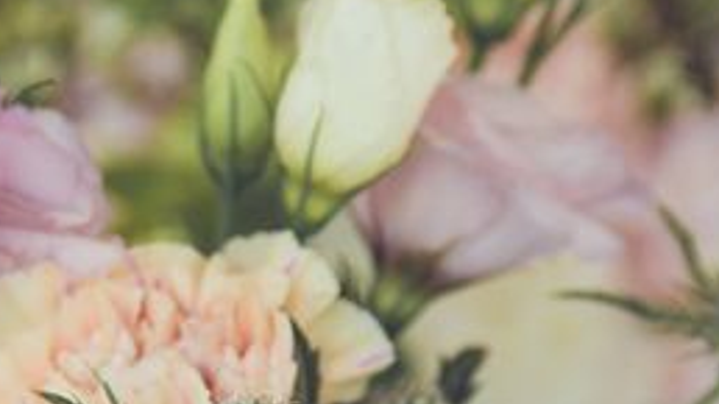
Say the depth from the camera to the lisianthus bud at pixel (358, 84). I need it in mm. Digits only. 484
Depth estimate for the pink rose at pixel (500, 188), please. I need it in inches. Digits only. 20.4
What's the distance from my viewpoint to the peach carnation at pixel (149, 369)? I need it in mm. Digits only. 463
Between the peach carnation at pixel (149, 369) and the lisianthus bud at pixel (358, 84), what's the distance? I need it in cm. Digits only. 5.5
